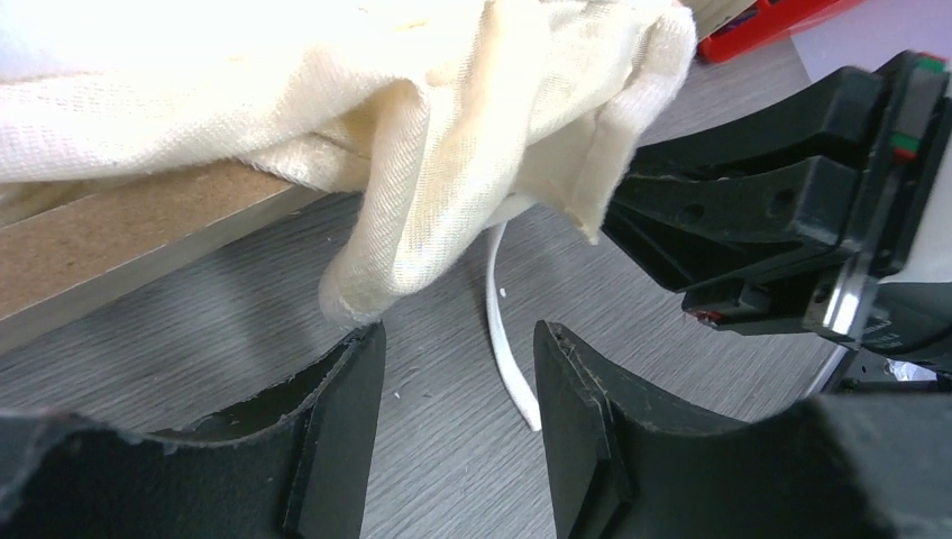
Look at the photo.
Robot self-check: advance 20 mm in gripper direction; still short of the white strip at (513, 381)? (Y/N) Y
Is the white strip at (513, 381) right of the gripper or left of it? Right, that's it.
